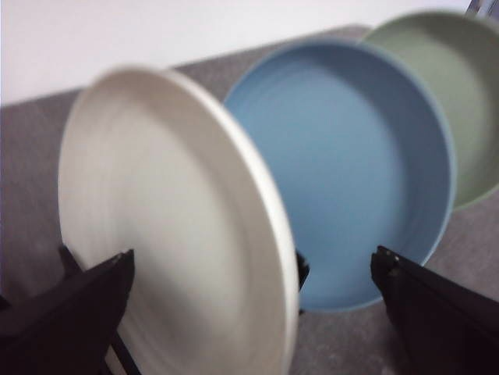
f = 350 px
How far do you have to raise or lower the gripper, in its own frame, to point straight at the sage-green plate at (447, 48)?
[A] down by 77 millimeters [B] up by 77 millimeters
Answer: [B] up by 77 millimeters
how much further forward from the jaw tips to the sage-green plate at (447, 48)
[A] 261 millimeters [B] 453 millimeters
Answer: [A] 261 millimeters
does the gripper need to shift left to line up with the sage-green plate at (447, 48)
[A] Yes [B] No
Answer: [B] No
